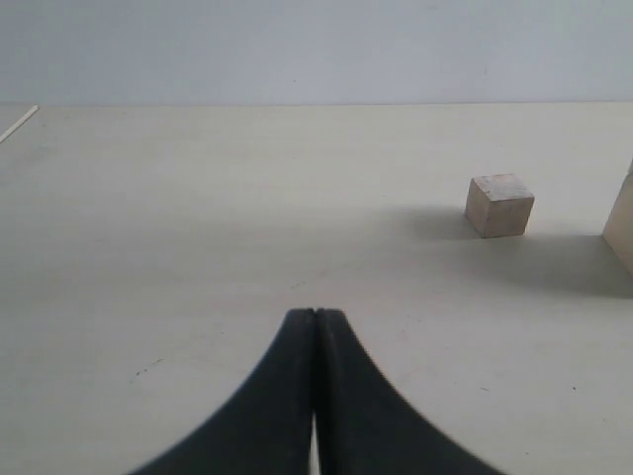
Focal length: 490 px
Question: How far away along the pointing direction is the large pale wood cube at 618,230 from the gripper fingertips (m)?
Answer: 0.28 m.

Question: Is the tiny pale wood cube at 499,203 sitting left or right of the fingertips?
Answer: Right.

Question: If the gripper were to line up with the large pale wood cube at 618,230, would it shift left or right?
Answer: Right.

Question: Would the gripper still be short of the tiny pale wood cube at 499,203 after advancing 0.21 m in the direction it points?
Answer: Yep.

